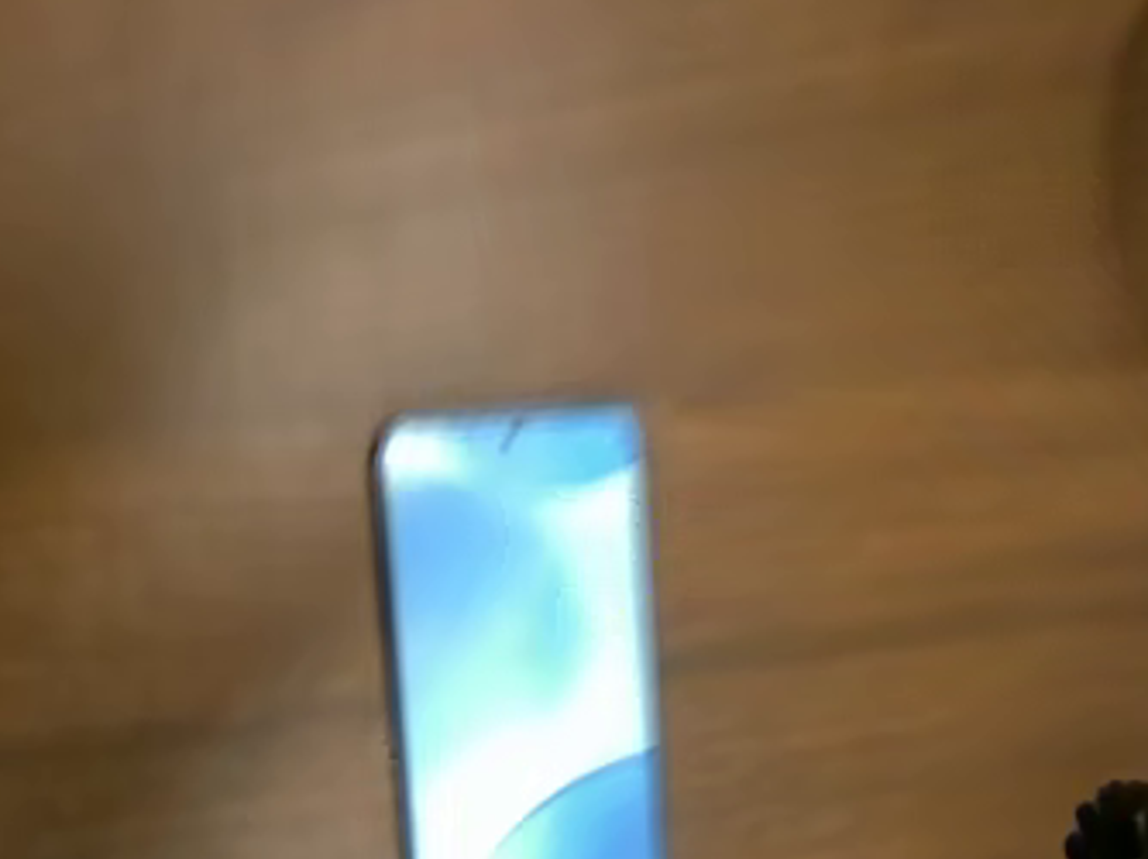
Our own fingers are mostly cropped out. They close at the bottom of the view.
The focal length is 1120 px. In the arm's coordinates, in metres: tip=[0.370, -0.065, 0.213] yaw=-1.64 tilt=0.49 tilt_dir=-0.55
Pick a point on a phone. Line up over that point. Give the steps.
Phone: pixel (510, 486)
Spot straight below the gripper: (274, 554)
Error right in the image ≈ 0.064 m
Error up in the image ≈ 0.019 m
Image right, in the arm's axes = (cos(yaw), sin(yaw)) = (cos(-1.64), sin(-1.64)) = (-0.069, -0.998)
Image up, in the arm's axes = (-sin(yaw), cos(yaw)) = (0.998, -0.069)
Move = error right · image right + error up · image up = 0.064 · (-0.069, -0.998) + 0.019 · (0.998, -0.069) = (0.015, -0.065) m
Target = tip + move = (0.370, -0.065) + (0.015, -0.065) = (0.385, -0.130) m
Distance to move = √(0.015² + (-0.065)²) = 0.067 m
Already lined up (within 0.02 m)? 0.067 ≥ 0.02, so no
